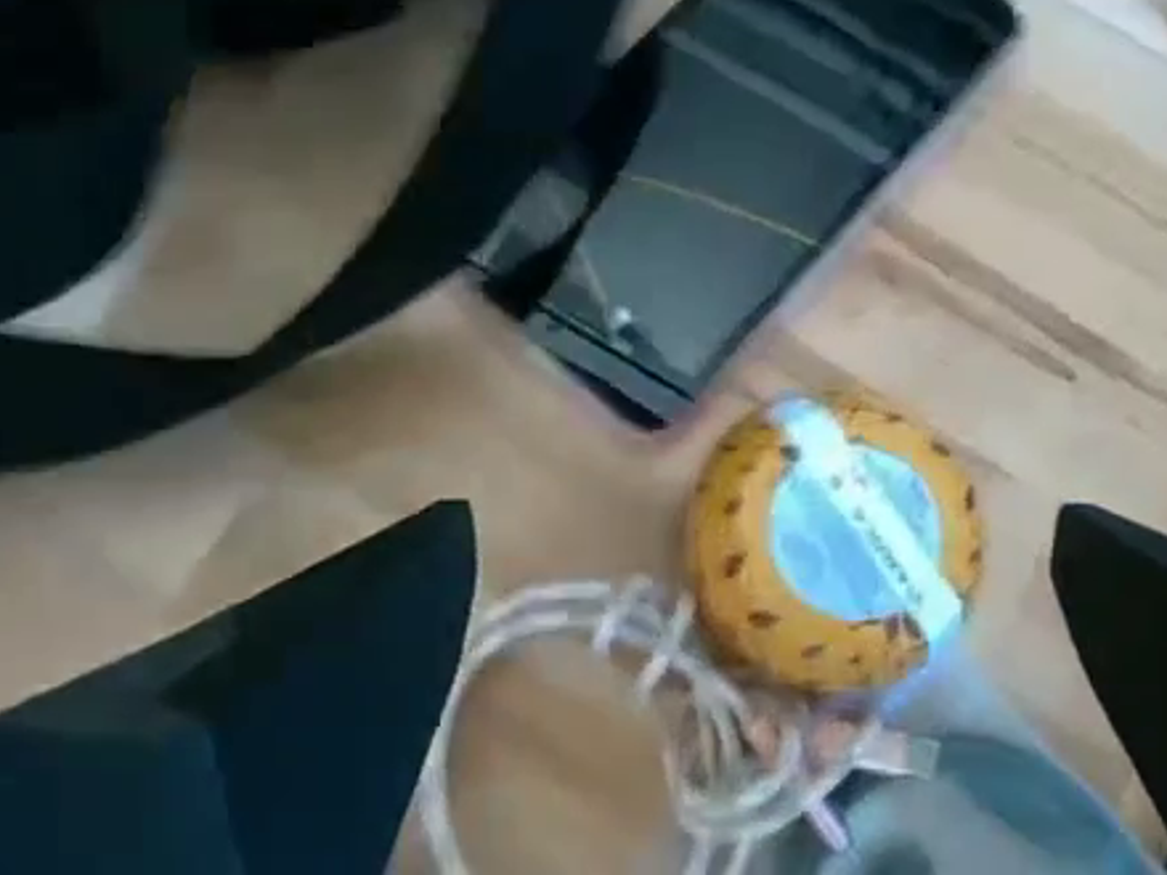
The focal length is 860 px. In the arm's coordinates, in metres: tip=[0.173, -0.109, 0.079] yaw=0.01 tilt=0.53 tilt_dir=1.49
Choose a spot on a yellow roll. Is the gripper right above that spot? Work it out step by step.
Yellow roll: pixel (836, 544)
Spot straight below the gripper: (733, 546)
Error right in the picture ≈ 0.020 m
Error up in the picture ≈ 0.000 m
Picture right, in the arm's axes = (cos(yaw), sin(yaw)) = (cos(0.01), sin(0.01)) = (1.000, 0.010)
Picture up, in the arm's axes = (-sin(yaw), cos(yaw)) = (-0.010, 1.000)
Move = error right × picture right + error up × picture up = 0.020 × (1.000, 0.010) + 0.000 × (-0.010, 1.000) = (0.020, 0.000) m
Target = tip + move = (0.173, -0.109) + (0.020, 0.000) = (0.193, -0.109) m
Distance to move = √(0.020² + 0.000²) = 0.02000 m
Lined up (within 0.02 m)? 0.02000 ≥ 0.02, so no
